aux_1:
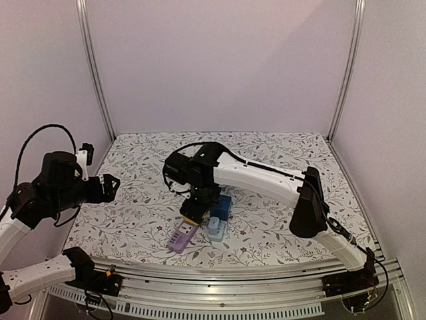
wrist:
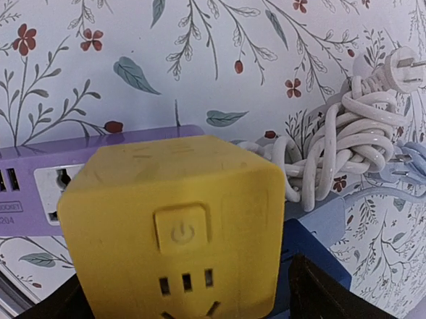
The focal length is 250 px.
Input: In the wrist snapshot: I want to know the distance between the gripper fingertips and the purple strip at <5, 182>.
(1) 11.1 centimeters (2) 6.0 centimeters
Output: (1) 11.1 centimeters
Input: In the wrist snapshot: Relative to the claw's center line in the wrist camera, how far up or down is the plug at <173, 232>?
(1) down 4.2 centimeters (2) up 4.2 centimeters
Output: (2) up 4.2 centimeters
